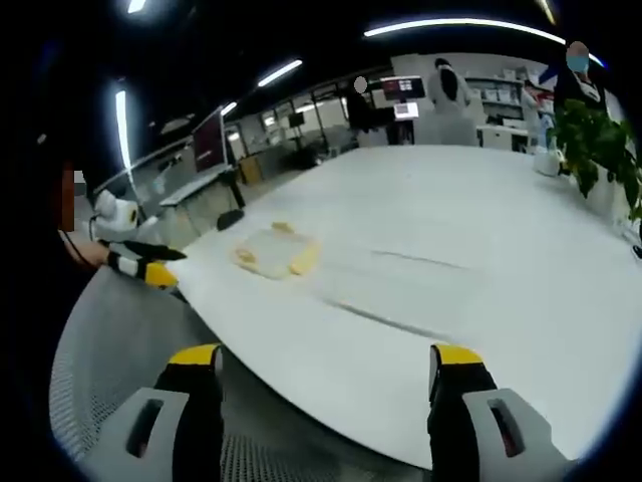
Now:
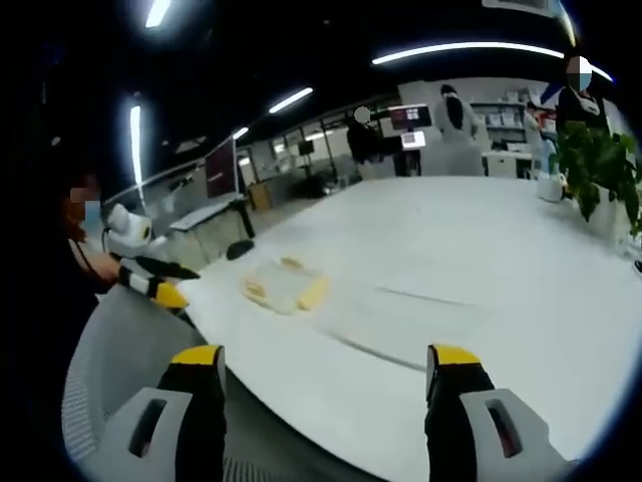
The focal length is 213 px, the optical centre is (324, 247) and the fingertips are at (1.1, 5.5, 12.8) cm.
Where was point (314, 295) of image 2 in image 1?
[307, 260]
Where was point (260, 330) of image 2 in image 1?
[252, 298]
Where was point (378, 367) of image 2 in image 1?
[376, 331]
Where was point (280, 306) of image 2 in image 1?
[272, 272]
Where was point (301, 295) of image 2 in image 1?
[293, 261]
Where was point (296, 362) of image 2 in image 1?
[289, 328]
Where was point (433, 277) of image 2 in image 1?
[429, 240]
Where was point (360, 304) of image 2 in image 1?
[355, 267]
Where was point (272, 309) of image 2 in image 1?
[264, 275]
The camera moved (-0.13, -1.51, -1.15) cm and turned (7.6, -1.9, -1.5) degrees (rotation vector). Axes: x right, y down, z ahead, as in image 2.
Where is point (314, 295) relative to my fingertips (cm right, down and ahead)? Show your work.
In image 1: (307, 260)
Lens distortion: small
With the camera's turn undone = (307, 260) rotated by (-7.6, 1.9, 1.5) degrees = (313, 288)
Parallax in y = 288 - 295 = -7 px, too small to triangulate
Estimated depth ≈ 34.1 cm
Right of the camera ≈ -1.6 cm
Down from the camera ≈ 7.9 cm
Offset = (right, down, depth) - fingertips = (-1.6, 7.9, 34.1) - (1.1, 5.5, 12.8) = (-2.7, 2.4, 21.3) cm
Would closing now pinch that exact spot? no
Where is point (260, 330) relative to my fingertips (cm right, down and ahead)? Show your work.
In image 1: (252, 298)
Lens distortion: small
With the camera's turn undone = (252, 298) rotated by (-7.6, 1.9, 1.5) degrees = (255, 326)
Parallax in x = 255 - 260 = -5 px, too small to triangulate
Estimated depth ≈ 29.6 cm
Right of the camera ≈ -9.8 cm
Down from the camera ≈ 12.7 cm
Offset = (right, down, depth) - fingertips = (-9.8, 12.7, 29.6) - (1.1, 5.5, 12.8) = (-10.9, 7.2, 16.8) cm
Would closing now pinch that exact spot? no
